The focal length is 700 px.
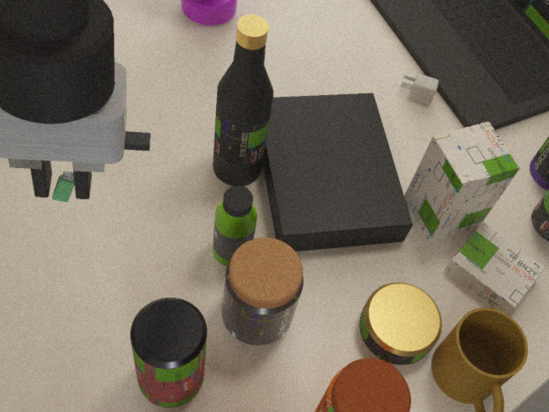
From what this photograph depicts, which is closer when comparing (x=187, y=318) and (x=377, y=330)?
(x=187, y=318)

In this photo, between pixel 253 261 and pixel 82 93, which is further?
pixel 253 261

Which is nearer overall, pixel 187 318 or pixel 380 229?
pixel 187 318

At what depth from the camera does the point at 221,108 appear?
0.743 meters

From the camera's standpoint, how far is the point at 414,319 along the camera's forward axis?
0.738 meters

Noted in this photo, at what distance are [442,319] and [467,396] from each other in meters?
0.097

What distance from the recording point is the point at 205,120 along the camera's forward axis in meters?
0.894

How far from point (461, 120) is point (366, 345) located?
35.9 centimetres

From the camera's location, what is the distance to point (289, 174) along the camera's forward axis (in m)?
0.813

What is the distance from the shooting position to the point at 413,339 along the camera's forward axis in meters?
0.725

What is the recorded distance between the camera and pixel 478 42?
3.316 feet

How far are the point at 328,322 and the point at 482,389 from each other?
0.573 feet

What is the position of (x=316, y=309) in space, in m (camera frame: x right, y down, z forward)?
(0.046, 0.114, 0.770)

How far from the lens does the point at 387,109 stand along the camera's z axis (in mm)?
938

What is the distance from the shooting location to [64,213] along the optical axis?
80.1cm

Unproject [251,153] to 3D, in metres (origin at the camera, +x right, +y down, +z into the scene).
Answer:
(-0.026, -0.059, 0.794)

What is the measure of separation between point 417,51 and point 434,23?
68 mm
